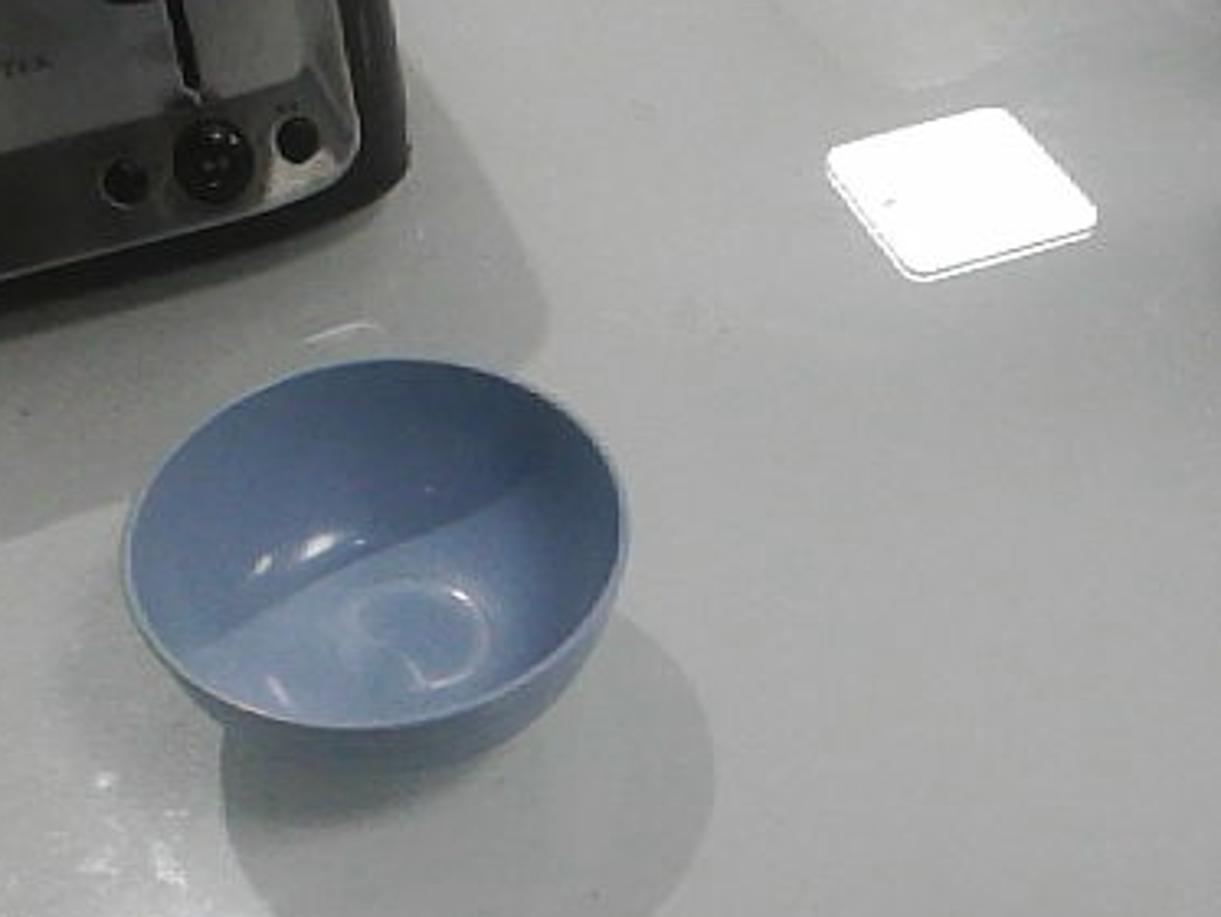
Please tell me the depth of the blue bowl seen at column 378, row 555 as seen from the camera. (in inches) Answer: 18.9 in.
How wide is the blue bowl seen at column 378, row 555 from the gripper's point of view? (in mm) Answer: 131 mm.
